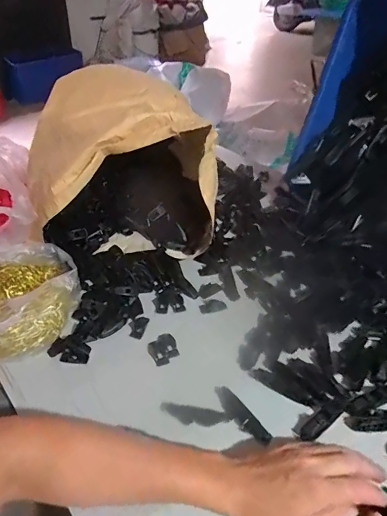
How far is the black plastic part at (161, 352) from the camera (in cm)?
59.0
